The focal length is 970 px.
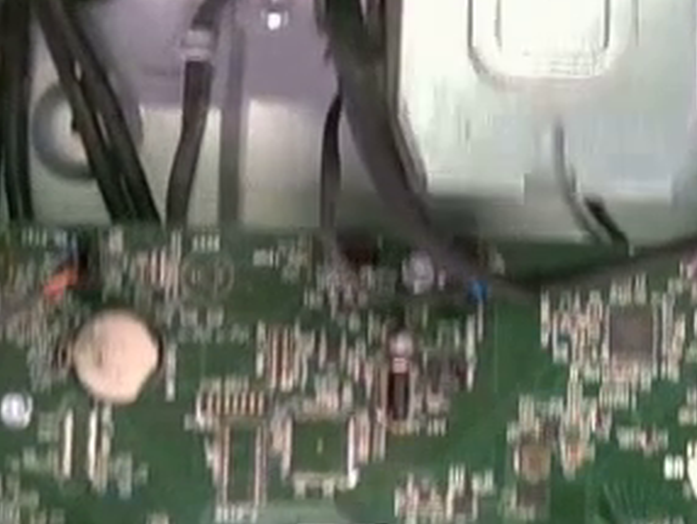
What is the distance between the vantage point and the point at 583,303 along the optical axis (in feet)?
0.78

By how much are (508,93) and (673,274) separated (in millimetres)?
107

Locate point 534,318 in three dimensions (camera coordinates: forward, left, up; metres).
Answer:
(0.238, -0.044, -0.013)

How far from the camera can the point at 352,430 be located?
0.24 meters

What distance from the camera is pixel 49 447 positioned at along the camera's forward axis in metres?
0.23

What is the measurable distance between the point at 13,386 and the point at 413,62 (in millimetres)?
133

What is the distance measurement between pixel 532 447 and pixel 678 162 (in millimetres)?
104

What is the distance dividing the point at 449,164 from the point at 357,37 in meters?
0.03

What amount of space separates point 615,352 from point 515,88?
0.11 metres

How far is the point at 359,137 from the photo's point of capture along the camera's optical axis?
6.34 inches

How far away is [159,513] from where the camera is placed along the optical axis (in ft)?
0.77

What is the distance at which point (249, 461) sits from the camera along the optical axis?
9.21 inches

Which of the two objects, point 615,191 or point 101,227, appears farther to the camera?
point 101,227

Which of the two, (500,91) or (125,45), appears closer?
(500,91)

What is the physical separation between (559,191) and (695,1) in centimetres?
3.7

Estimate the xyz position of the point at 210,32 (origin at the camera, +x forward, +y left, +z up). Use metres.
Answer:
(0.237, 0.034, 0.057)

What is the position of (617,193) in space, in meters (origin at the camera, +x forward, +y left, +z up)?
(0.154, -0.042, 0.011)

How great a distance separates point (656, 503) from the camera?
24.2cm

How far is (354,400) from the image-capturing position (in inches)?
9.26

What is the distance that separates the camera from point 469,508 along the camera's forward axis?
9.40 inches

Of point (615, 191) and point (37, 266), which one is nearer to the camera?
point (615, 191)
